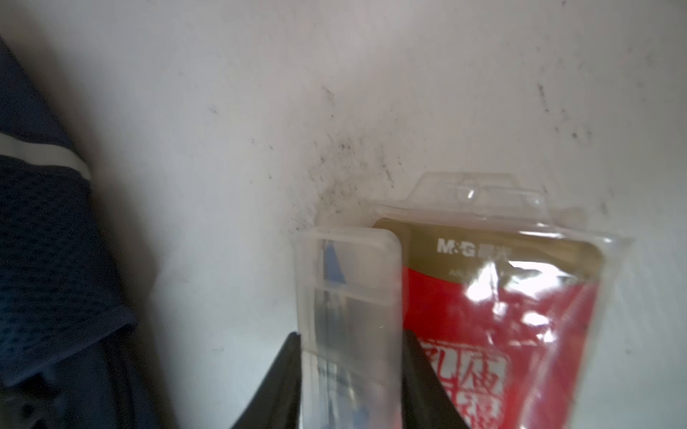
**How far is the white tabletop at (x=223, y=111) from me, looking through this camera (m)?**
Close to 0.109 metres.

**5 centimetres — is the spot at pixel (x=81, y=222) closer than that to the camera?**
No.

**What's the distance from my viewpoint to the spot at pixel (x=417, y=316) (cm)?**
Maybe 9.7 centimetres.

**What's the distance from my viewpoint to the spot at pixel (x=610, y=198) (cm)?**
About 8.7 centimetres.

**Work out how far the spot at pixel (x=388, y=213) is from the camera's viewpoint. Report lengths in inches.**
Around 4.0 inches.

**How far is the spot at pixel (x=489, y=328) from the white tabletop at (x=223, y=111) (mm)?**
That's roughly 142 millimetres.

